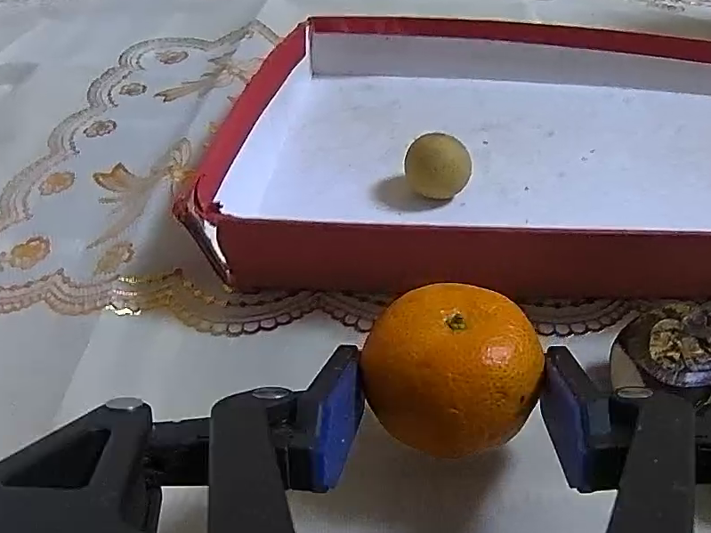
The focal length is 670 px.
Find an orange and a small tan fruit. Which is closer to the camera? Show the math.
Orange: at (450, 362), depth ≈ 13.2 cm
Small tan fruit: at (436, 161), depth ≈ 25.7 cm
Comparison: 13.2 < 25.7
Closer to the camera: orange
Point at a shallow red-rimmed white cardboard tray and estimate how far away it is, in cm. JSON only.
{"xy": [618, 177], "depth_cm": 29.1}
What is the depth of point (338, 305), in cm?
21.3
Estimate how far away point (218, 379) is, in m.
0.182
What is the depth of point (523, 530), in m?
0.148
